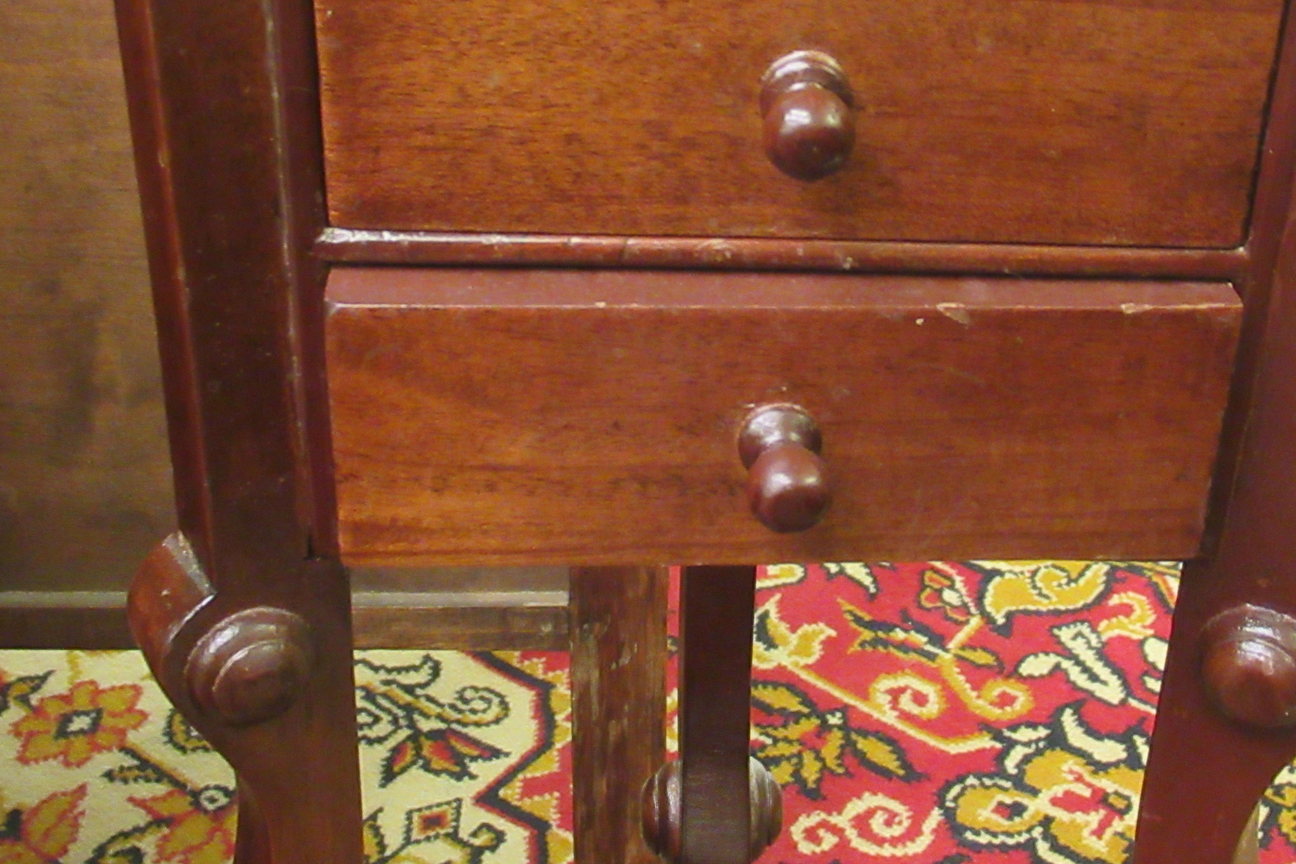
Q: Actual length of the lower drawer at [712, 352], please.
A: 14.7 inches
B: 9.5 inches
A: B
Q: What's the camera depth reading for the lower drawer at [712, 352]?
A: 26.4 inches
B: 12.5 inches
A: A
